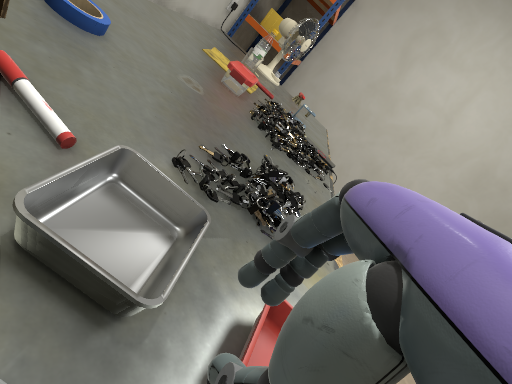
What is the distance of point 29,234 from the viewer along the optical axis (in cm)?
22.3

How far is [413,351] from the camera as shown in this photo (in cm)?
6.4

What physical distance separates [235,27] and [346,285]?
7.765ft

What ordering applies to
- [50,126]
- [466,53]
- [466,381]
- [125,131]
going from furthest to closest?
[466,53]
[125,131]
[50,126]
[466,381]

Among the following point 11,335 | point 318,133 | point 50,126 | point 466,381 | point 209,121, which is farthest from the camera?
point 318,133

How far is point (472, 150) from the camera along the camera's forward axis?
9.920ft

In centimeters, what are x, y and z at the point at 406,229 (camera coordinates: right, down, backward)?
(3.8, 1.0, -8.3)

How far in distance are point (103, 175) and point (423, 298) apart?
335 millimetres

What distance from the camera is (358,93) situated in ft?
9.953

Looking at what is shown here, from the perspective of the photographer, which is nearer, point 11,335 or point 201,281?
point 11,335

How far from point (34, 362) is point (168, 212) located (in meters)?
0.192

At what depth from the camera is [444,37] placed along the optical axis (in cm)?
276.1

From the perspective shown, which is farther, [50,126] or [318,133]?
[318,133]

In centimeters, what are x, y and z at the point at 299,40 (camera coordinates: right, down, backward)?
(23.9, -83.3, -179.5)

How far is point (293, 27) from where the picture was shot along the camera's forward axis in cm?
174.6

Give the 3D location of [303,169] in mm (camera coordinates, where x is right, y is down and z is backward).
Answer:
(141, -67, -968)

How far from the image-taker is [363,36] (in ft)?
9.407

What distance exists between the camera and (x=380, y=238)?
88 millimetres

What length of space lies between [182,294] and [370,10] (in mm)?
3157

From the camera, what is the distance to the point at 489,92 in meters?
2.839

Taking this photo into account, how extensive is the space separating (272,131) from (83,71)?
1.941 feet

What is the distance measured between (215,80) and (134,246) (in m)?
0.788

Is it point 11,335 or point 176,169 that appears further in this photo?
point 176,169
